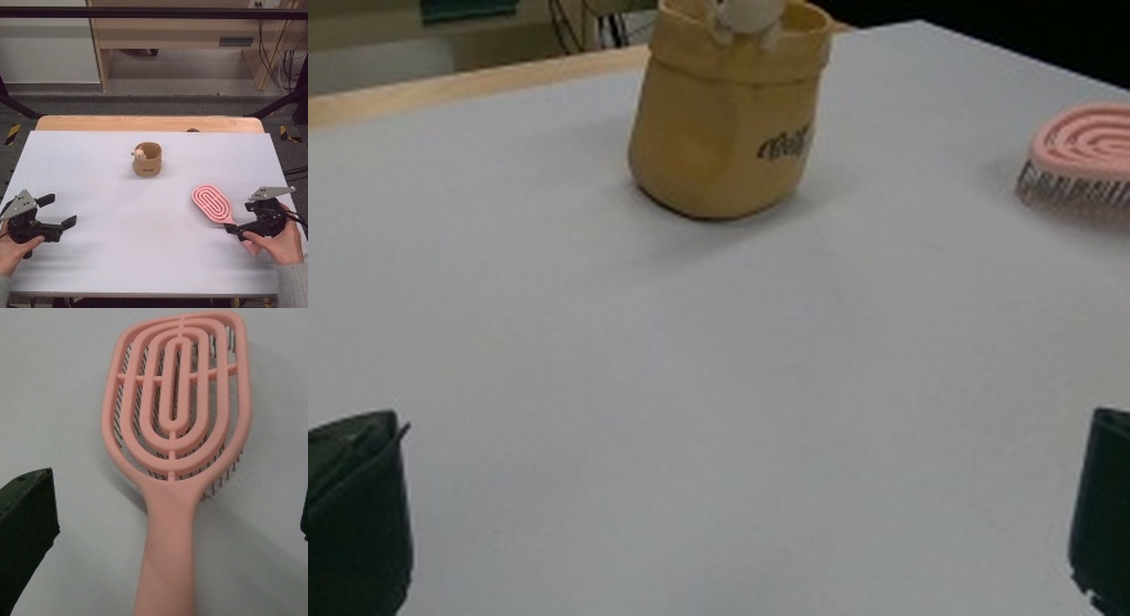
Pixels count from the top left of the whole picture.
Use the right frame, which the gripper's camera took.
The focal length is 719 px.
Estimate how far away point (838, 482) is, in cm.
20.6
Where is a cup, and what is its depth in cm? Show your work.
Location: (728, 106)
Opposite edges: (644, 89), (815, 122)
Apparent size = √((815 - 644)² + (122 - 89)²) = 174 px
Real size ≈ 7.5 cm
Distance = focal length × real size / apparent size = 719 × 7.5 / 174 = 31.0 cm
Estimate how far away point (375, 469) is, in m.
0.08
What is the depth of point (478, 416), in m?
0.21
